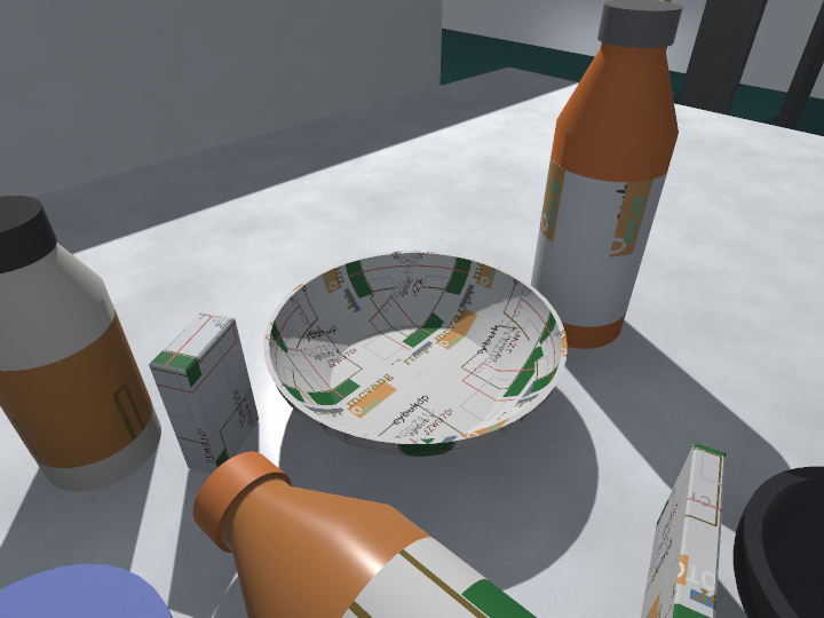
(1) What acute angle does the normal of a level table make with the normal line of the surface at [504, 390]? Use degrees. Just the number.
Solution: 37
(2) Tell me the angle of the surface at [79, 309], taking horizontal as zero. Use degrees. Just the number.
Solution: 65
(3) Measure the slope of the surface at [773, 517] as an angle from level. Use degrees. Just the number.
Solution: 74
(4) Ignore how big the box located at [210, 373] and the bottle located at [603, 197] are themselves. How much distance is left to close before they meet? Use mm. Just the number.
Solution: 153
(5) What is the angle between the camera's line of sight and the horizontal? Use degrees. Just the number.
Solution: 37
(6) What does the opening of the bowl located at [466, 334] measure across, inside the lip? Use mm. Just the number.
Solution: 129
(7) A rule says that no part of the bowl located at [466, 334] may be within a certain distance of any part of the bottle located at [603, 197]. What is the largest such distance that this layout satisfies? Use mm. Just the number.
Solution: 13
